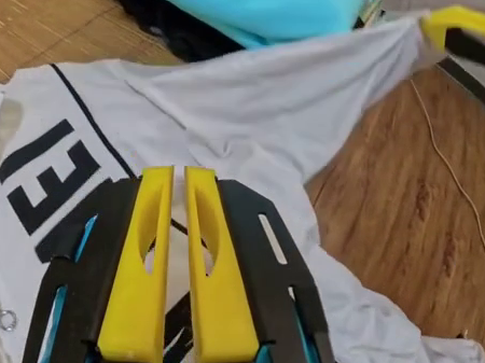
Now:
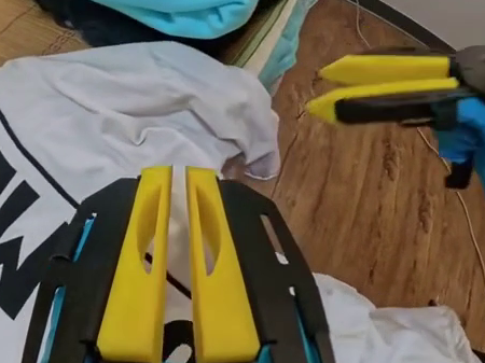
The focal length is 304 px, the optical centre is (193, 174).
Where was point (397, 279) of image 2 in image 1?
[416, 317]
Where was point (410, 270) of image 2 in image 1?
[428, 311]
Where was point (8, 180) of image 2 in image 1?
[89, 174]
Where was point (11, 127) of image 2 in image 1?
[96, 122]
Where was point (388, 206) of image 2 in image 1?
[416, 245]
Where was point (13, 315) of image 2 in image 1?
hidden
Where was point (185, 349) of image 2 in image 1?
hidden
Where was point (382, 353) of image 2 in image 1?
out of view
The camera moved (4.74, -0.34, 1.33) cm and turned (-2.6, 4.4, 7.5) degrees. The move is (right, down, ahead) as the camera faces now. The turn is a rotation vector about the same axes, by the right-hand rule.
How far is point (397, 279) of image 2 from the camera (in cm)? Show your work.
Same point in image 1: (416, 317)
Lens distortion: too large to triangulate
Estimated depth ≈ 79.4 cm
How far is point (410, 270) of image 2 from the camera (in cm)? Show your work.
Same point in image 1: (428, 311)
Lens distortion: too large to triangulate
Estimated depth ≈ 80.7 cm
